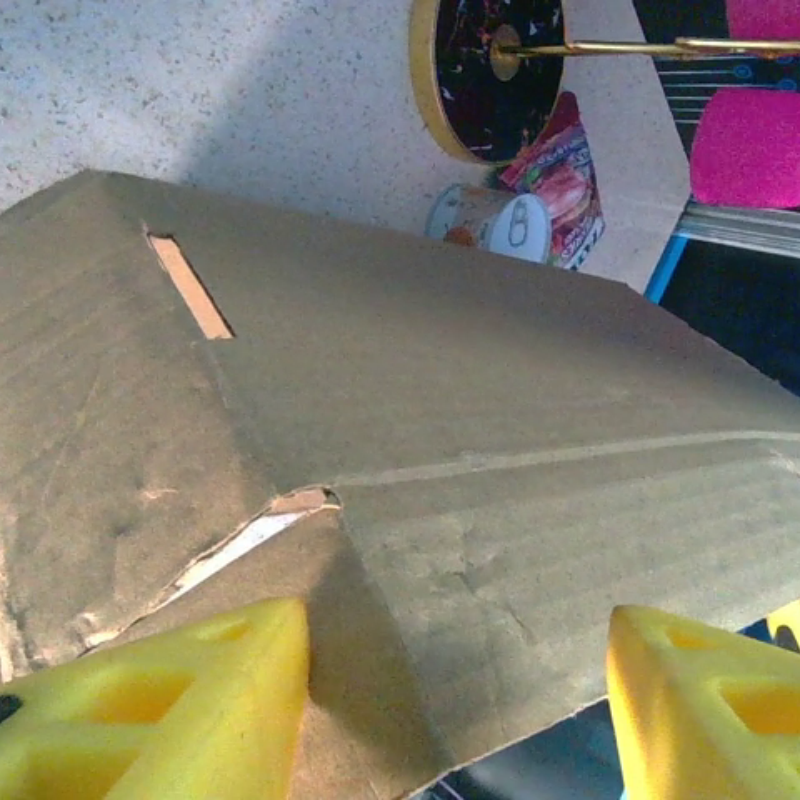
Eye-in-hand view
If the cardboard at (540, 457) slid sideways at a constant speed, which way, right or left, would get it out of the photo later?
left
If one arm comes in from the left edge of the photo and another from the right, which arm is farther from the cardboard at (540, 457), right or left?
left
